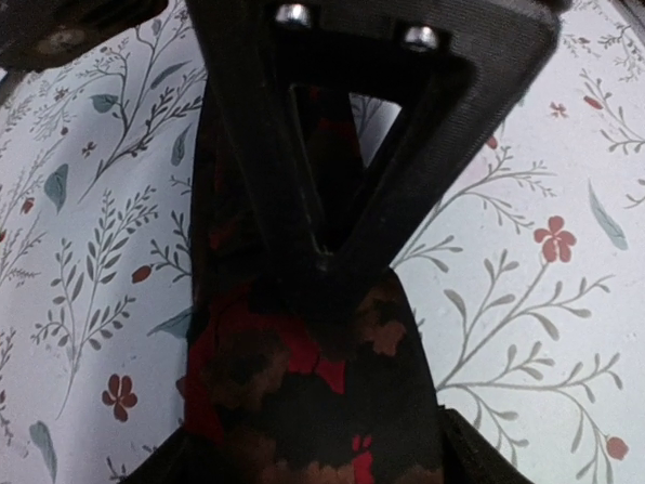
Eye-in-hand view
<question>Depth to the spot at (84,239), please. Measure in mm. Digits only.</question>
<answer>144</answer>
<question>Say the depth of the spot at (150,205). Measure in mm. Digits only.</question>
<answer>146</answer>
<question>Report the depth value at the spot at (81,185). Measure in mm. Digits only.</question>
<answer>159</answer>
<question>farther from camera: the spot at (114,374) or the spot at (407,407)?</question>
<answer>spot at (114,374)</answer>
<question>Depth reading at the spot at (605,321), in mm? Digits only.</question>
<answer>101</answer>
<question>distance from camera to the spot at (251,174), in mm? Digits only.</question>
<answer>70</answer>
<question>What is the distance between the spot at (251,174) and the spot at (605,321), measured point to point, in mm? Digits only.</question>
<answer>123</answer>
